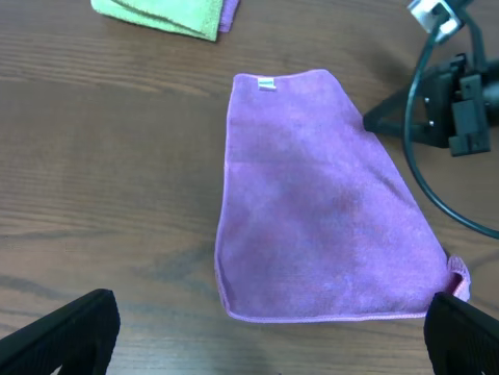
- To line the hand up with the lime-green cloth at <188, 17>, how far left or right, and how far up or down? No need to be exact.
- Approximately 10cm left and 8cm up.
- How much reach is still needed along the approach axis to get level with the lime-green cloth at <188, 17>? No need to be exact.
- About 40cm, forward only.
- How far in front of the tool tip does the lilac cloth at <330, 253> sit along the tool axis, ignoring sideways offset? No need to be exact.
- Around 21cm forward.
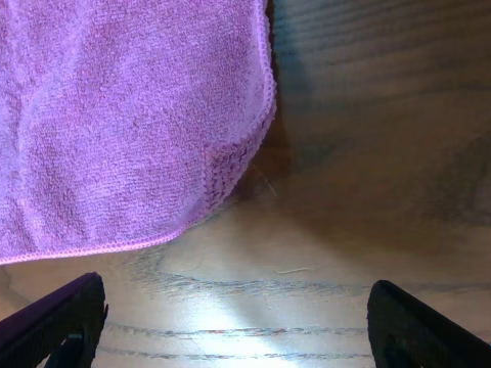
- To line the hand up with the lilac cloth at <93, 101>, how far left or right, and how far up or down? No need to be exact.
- Approximately 7cm left and 4cm up.
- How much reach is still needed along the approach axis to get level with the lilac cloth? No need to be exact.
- About 10cm, forward only.
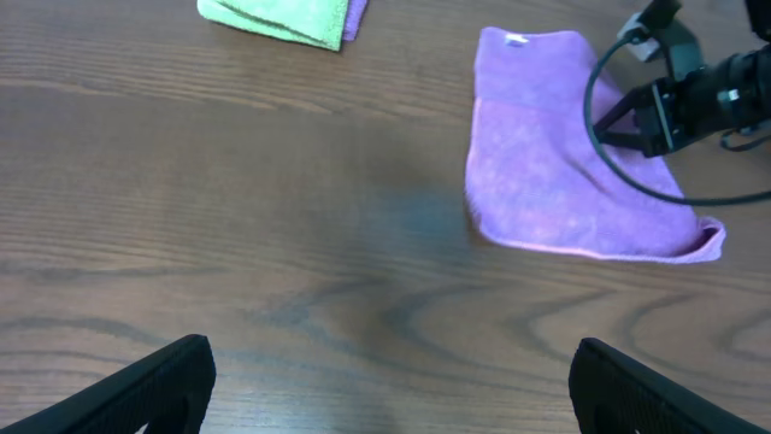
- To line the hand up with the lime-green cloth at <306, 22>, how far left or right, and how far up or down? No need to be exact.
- Approximately 9cm left and 8cm up.
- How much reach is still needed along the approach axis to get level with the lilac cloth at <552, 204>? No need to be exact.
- About 29cm, forward only.
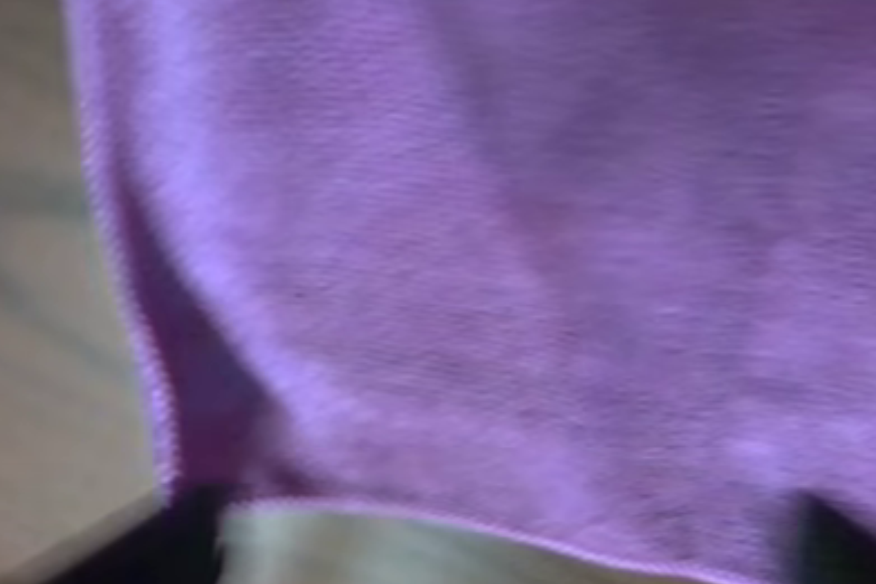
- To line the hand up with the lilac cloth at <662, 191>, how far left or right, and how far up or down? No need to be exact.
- Approximately 3cm right and 3cm up.
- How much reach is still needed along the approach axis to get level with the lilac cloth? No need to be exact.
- About 6cm, forward only.
